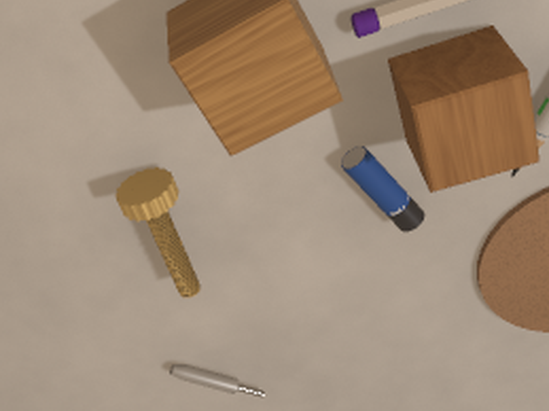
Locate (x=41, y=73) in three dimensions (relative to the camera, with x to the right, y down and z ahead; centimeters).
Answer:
(-10.4, -6.0, 38.1)

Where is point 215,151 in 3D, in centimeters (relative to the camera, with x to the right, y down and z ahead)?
(-2.8, -2.6, 41.7)

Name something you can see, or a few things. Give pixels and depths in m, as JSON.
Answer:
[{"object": "bolt", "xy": [151, 204], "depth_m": 0.396}, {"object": "block", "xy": [251, 56], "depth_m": 0.335}, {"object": "battery", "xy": [382, 189], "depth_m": 0.424}]

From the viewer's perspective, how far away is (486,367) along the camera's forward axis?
525 millimetres

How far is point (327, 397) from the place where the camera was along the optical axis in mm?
527

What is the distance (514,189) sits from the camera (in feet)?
1.482

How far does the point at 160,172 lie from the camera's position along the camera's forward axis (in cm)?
41.1

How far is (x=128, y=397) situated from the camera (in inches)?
20.07

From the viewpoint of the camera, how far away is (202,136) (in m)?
0.411

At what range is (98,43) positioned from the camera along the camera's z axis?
37.6 cm

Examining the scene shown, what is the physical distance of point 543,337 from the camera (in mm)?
516
